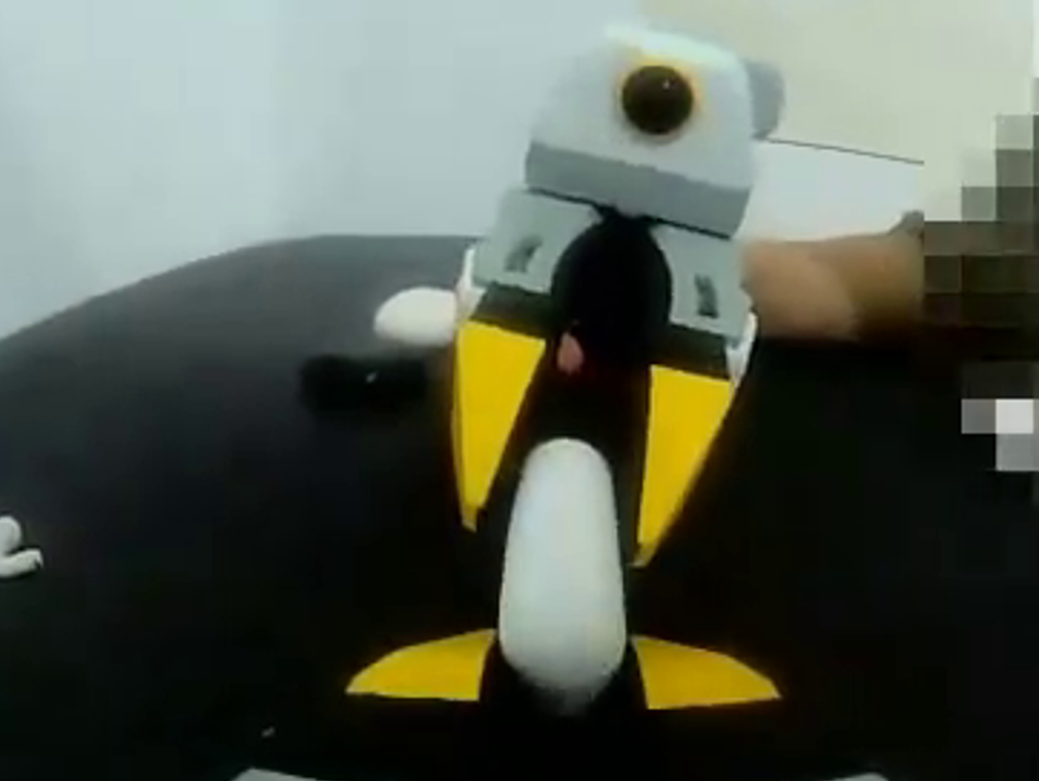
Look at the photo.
The black table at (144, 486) — depth (mm)? -> 174 millimeters.
What depth would a depth sensor at the camera report for the white charging case (mm)? -> 102 millimeters.
Report the point-to-point distance between the black table and the white charging case at (561, 564). (Unit: mm) -> 165 millimeters.
For a two-finger grasp, how wide is the white charging case (mm)? -> 21 millimeters.
